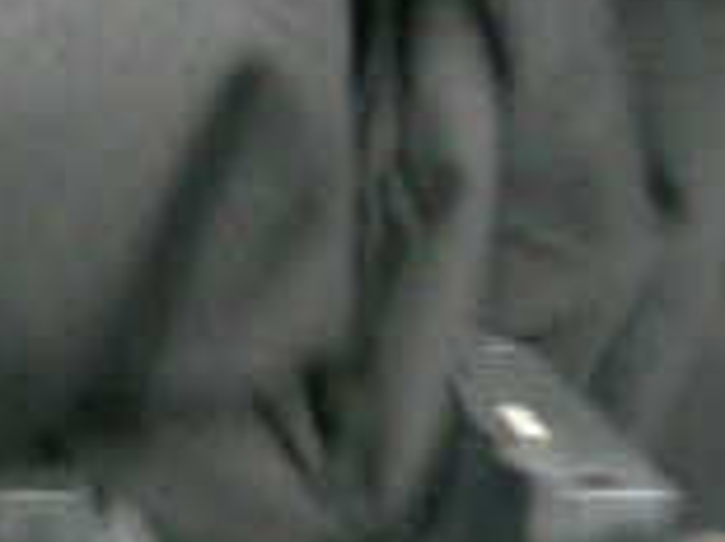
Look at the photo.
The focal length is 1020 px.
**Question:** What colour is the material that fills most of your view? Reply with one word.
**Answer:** Grey

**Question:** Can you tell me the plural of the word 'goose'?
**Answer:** The plural of 'goose' is 'geese'.

**Question:** Is point column 516, row 44 more distant from the camera than 8 cm?
**Answer:** yep

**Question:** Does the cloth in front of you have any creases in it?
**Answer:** Yes, it has several creases.

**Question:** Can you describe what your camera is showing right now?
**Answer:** I see a close-up, slightly blurry view of dark grey fabric with soft folds and shadowy creases. Parts of my gripper show along the bottom edge, with a small bright patch on the one at the right.

**Question:** Compute the norm of the vector from point column 189, row 460 to the black garment at column 142, row 198. Tell me briefly.
**Answer:** Best guess: 2.3 cm.

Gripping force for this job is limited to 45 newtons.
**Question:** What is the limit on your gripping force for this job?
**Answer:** My gripping force is limited to 45 newtons.

